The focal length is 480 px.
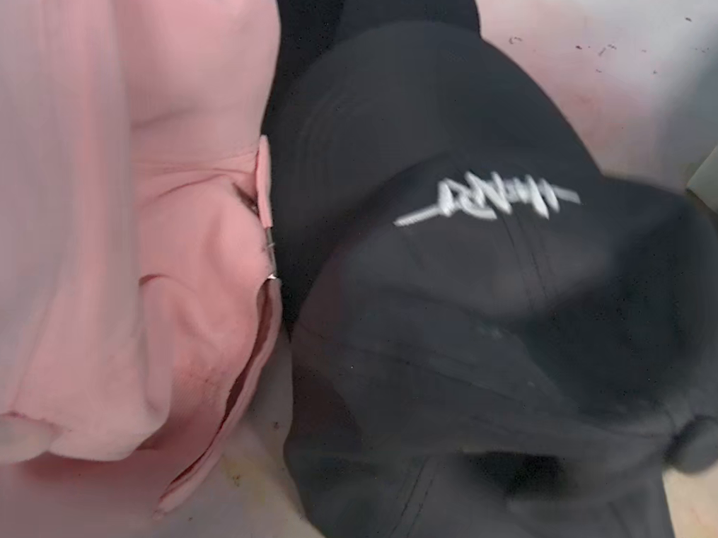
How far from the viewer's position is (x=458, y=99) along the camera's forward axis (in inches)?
7.71

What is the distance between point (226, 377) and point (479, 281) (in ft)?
0.33

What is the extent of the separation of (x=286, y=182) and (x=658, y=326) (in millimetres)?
142

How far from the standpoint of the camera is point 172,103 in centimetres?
15.7

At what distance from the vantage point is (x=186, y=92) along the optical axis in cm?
15.7

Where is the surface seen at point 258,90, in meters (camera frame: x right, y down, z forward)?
(-0.032, -0.056, 0.175)

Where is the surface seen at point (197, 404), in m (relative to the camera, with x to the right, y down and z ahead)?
(-0.054, 0.045, 0.179)

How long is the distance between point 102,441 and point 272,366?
7.1cm

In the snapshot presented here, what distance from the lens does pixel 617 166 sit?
26.2cm

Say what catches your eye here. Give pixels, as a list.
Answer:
- black cap [489, 322]

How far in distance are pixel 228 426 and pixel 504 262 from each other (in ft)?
0.37

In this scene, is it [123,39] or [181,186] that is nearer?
[123,39]

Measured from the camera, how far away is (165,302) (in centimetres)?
16.8

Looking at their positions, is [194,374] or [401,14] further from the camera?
[401,14]

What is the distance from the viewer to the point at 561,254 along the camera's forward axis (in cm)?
12.9

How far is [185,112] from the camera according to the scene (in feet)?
0.53

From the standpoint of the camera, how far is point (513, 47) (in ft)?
0.93

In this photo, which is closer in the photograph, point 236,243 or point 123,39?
point 123,39
